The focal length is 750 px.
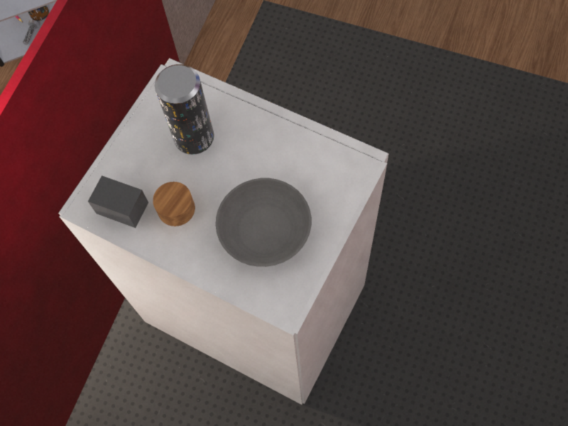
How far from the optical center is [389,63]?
1.621 m

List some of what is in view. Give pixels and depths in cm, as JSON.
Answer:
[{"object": "cylinder", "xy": [174, 204], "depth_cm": 91.3}, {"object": "can", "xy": [184, 108], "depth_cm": 86.6}, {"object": "block", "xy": [118, 201], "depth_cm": 90.9}, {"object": "bowl", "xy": [263, 222], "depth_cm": 92.7}]

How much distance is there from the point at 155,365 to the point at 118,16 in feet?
2.598

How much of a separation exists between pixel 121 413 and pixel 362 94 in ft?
2.644

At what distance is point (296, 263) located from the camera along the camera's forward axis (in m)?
0.909

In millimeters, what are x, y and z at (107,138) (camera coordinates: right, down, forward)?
(-429, -182, 1818)

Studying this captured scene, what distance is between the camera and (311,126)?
98.3 cm

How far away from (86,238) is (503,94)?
3.212ft

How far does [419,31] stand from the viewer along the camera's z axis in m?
2.779

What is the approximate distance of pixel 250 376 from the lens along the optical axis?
1.352m

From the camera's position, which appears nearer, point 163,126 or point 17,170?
point 163,126

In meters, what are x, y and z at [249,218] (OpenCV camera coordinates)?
(-0.043, 0.007, 0.930)

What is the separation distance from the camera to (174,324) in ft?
4.127

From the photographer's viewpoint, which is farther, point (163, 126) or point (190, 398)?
point (190, 398)

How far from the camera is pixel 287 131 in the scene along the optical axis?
0.981 meters

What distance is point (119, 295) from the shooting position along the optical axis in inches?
87.97

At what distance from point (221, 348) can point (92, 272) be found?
85.1 cm

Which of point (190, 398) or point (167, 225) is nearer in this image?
point (167, 225)
